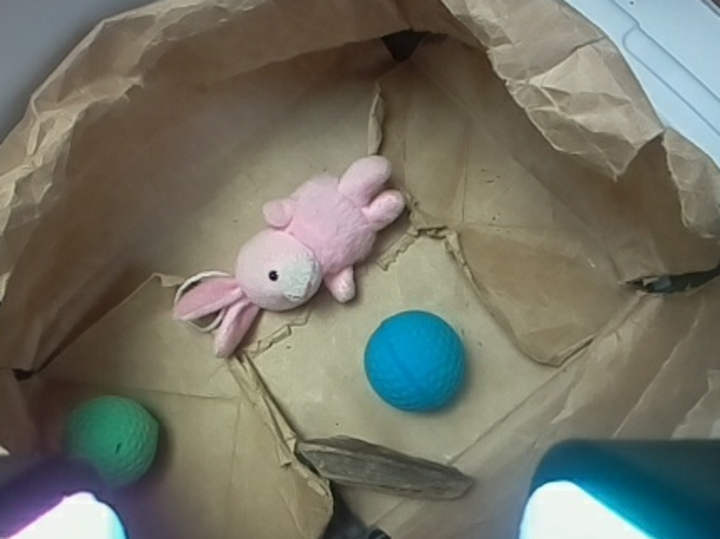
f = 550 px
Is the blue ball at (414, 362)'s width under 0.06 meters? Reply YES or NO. YES
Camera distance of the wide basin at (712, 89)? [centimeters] The camera is 23.5 centimeters from the wide basin at (712, 89).
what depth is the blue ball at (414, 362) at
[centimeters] Estimated at 20.8 centimeters.
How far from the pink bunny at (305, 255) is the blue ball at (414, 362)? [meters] ~0.061 meters
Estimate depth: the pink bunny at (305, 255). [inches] It's about 8.8 inches away.
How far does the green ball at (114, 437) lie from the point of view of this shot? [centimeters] It's about 23.3 centimeters away.
